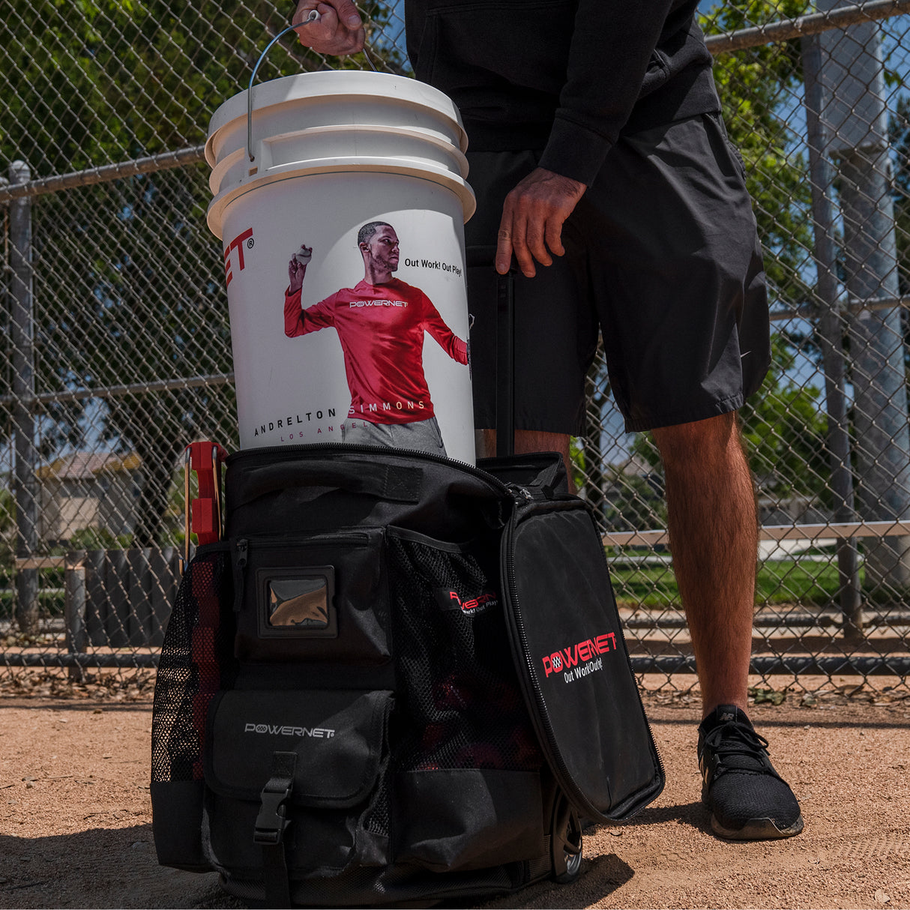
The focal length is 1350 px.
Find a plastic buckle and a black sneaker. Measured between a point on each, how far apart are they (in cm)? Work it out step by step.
Plastic buckle: at (271, 816), depth ≈ 142.6 cm
Black sneaker: at (742, 781), depth ≈ 173.3 cm
Difference across the image ≈ 56.2 cm
Depth difference = 173.3 - 142.6 = 30.7 cm
Total distance = √(difference across the image² + depth difference²) = √(56.2² + 30.7²) = 64.0 cm
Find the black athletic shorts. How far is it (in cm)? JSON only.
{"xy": [632, 285], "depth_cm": 187.2}
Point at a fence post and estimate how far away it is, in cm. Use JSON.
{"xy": [833, 340], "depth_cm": 337.0}
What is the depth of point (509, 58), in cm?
184.4
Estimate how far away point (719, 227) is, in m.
1.847
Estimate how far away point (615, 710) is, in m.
1.586
